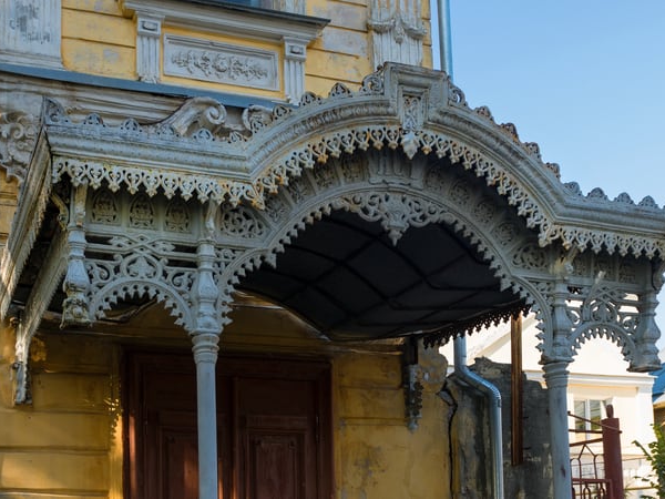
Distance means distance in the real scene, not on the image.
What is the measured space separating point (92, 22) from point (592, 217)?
455cm

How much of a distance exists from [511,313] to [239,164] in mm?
3284

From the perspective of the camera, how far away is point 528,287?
9628mm

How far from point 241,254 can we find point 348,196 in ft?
2.99

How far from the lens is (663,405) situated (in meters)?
27.6

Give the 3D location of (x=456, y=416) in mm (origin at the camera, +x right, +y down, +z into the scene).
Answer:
(1126, 1520, 11805)

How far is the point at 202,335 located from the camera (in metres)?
8.41

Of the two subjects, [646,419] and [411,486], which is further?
[646,419]

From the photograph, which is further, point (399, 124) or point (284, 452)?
point (284, 452)

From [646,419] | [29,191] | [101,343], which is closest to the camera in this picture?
[29,191]

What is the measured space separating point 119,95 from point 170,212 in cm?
251

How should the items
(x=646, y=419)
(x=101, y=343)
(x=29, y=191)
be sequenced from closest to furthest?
1. (x=29, y=191)
2. (x=101, y=343)
3. (x=646, y=419)

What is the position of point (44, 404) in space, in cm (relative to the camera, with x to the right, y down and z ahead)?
(-220, 118, 994)

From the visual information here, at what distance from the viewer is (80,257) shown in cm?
815

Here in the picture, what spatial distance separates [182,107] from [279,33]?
1342 mm

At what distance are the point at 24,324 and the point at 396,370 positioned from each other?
11.4ft

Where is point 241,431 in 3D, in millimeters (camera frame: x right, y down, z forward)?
(-747, 1490, 10614)

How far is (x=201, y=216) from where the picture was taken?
8670 mm

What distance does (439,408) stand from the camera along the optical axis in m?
11.8

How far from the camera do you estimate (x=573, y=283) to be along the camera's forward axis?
31.9 ft

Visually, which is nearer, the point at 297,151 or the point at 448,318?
the point at 297,151

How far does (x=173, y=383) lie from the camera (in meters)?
10.4

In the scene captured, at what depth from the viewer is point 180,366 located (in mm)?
10488
